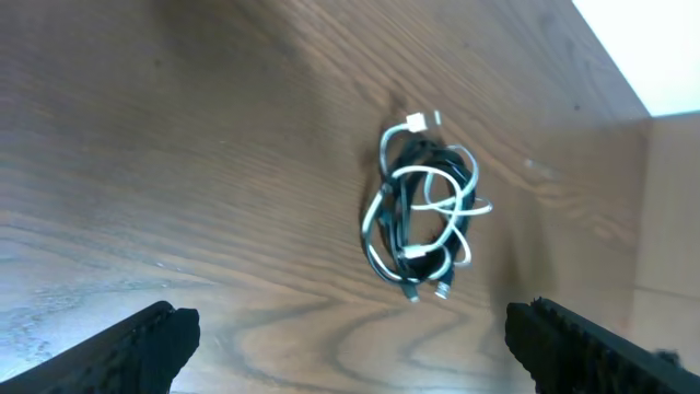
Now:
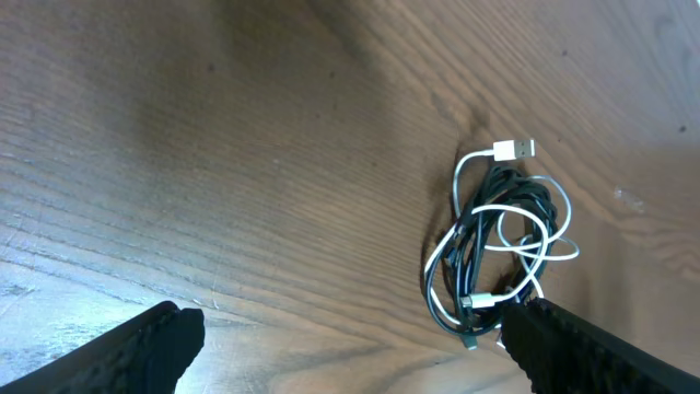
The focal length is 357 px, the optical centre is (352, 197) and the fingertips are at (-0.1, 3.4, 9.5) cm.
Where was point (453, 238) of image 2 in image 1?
[383, 201]
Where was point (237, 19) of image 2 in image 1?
[177, 21]
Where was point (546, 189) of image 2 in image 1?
[459, 157]
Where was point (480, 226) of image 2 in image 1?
[403, 188]
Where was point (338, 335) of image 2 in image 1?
[292, 292]
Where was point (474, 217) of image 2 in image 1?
[397, 180]
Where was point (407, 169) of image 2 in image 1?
[339, 145]
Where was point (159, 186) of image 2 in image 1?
[119, 165]
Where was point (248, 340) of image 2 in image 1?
[211, 299]
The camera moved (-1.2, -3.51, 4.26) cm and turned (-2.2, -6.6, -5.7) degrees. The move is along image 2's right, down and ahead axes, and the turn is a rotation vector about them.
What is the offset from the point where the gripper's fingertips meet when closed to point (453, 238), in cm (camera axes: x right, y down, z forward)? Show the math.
Same point in image 1: (383, 201)
Lens distortion: small
Corrected for the turn = (383, 201) rotated by (2.2, 6.6, 5.7) degrees = (425, 192)
Disparity in y = 192 - 238 = -46 px
Pixels from centre = 192 - 197 = -5 px
Depth = (focal length · move down - pixels from centre · move ahead) / disparity = (357 · (-3.51) - (-5) · 4.26) / (-46) = (-1253.07 - (-21.3)) / (-46) = -1231.77 / (-46) = 26.8 cm
Right of the camera = (x - centre x) · depth / focal length = (453 - 352) · 26.8 / 357 = 7.6 cm
Down from the camera = (y - centre y) · depth / focal length = (238 - 197) · 26.8 / 357 = 3.1 cm
From the fingertips = (right, down, depth) - fingertips = (7.6, 3.1, 26.8) - (-0.1, 3.4, 9.5) = (7.7, -0.3, 17.3) cm
Between the fingers? no
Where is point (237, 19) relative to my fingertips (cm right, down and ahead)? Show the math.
Same point in image 1: (177, 21)
Lens distortion: small
Corrected for the turn = (177, 21) rotated by (2.2, 6.6, 5.7) degrees = (241, -2)
Disparity in y = -2 - 19 = -21 px
Pixels from centre = -2 - 197 = -199 px
Depth = (focal length · move down - pixels from centre · move ahead) / disparity = (357 · (-3.51) - (-199) · 4.26) / (-21) = (-1253.07 - (-847.74)) / (-21) = -405.33 / (-21) = 19.3 cm
Right of the camera = (x - centre x) · depth / focal length = (237 - 352) · 19.3 / 357 = -6.2 cm
Down from the camera = (y - centre y) · depth / focal length = (19 - 197) · 19.3 / 357 = -9.6 cm
From the fingertips = (right, down, depth) - fingertips = (-6.2, -9.6, 19.3) - (-0.1, 3.4, 9.5) = (-6.1, -13.0, 9.8) cm
Between the fingers? no
